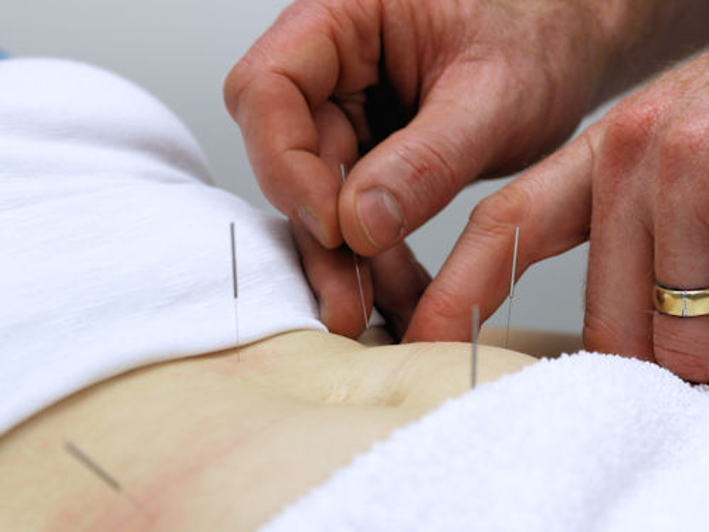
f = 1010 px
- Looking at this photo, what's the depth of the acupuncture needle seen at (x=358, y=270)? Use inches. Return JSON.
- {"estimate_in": 11}
